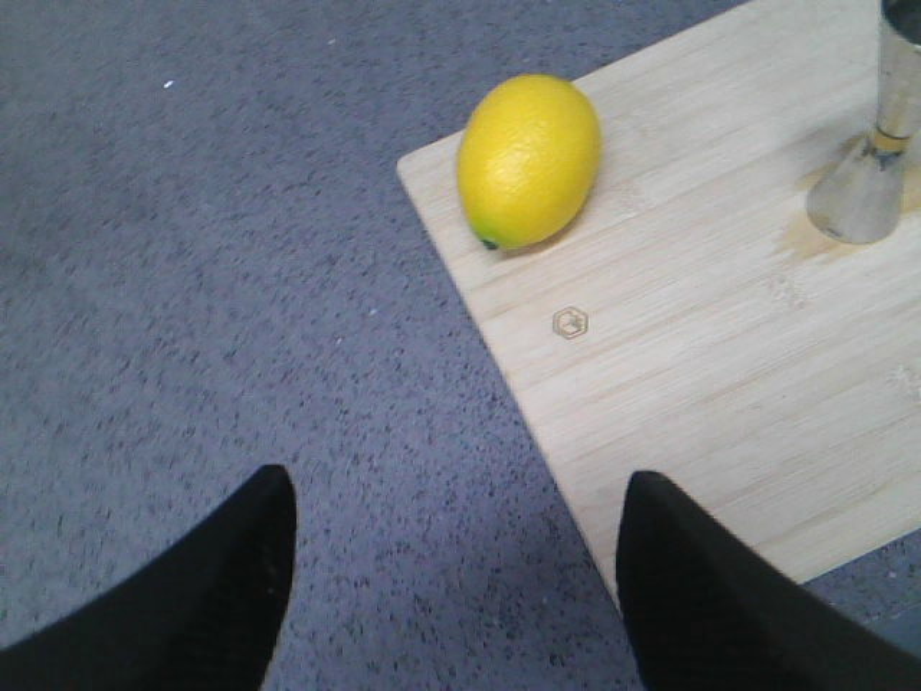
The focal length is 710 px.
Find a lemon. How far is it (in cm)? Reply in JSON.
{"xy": [528, 154], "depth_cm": 31.5}
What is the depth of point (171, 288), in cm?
40.5
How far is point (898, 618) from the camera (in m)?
0.28
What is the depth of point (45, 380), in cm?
38.9
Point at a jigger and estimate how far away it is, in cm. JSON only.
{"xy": [855, 202], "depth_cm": 32.5}
